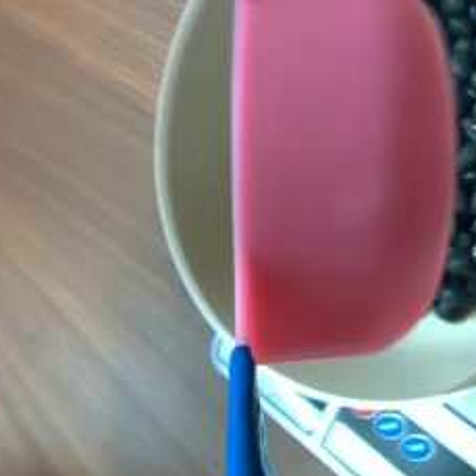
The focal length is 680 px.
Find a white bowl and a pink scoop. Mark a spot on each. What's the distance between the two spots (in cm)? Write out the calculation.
White bowl: pixel (450, 358), depth ≈ 21.9 cm
Pink scoop: pixel (344, 121), depth ≈ 11.3 cm
Difference across the image ≈ 6.8 cm
Depth difference = 21.9 − 11.3 = 10.6 cm
Straight-line distance = √(difference across the image² + depth difference²) = √(6.8² + 10.6²) = 12.6 cm
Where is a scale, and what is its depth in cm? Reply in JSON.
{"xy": [427, 458], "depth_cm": 27.3}
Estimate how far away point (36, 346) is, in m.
0.477
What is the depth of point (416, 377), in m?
0.207
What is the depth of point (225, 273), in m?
0.247
